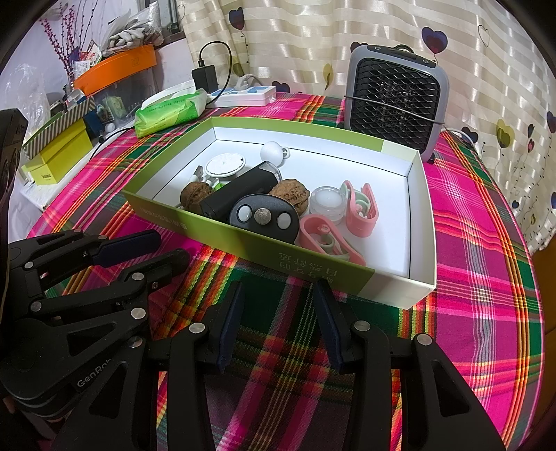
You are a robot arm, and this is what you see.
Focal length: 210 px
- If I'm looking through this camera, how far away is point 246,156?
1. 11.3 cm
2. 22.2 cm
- 2. 22.2 cm
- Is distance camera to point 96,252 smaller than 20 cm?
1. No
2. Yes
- 2. Yes
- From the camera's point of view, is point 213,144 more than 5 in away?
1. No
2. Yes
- 2. Yes
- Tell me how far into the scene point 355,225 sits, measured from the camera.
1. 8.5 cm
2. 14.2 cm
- 2. 14.2 cm
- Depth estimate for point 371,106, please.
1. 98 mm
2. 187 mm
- 2. 187 mm
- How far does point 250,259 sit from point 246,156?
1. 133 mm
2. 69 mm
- 1. 133 mm
